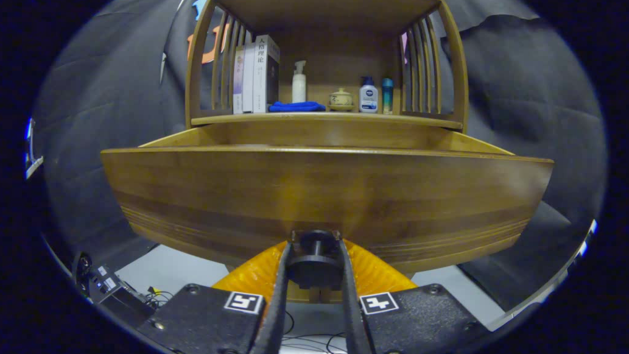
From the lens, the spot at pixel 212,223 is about 15.3 cm away.
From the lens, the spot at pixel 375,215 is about 14.2 cm away.
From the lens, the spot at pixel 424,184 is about 13.2 cm away.
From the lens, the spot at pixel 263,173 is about 13.4 cm away.
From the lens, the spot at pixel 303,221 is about 14.7 cm away.
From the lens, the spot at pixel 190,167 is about 13.5 cm away.
